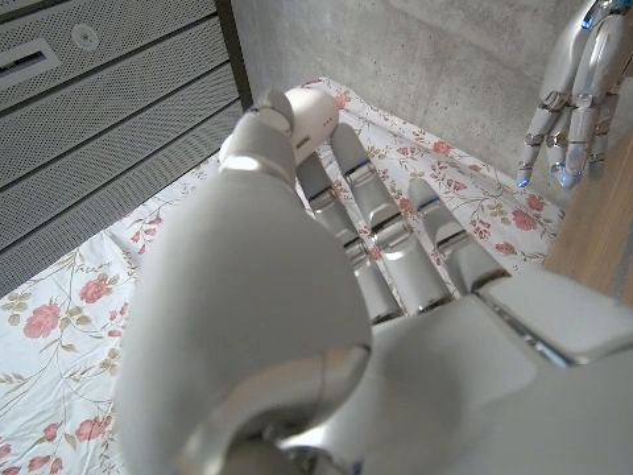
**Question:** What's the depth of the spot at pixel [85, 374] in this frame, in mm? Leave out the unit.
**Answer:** 574

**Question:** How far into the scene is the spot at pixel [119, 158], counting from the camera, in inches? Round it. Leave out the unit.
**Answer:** 56

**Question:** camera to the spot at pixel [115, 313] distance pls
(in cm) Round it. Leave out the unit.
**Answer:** 63

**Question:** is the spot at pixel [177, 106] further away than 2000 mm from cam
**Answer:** no

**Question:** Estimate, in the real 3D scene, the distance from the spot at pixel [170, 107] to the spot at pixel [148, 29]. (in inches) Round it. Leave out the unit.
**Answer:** 12

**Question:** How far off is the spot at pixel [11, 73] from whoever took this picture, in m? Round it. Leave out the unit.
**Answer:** 1.04

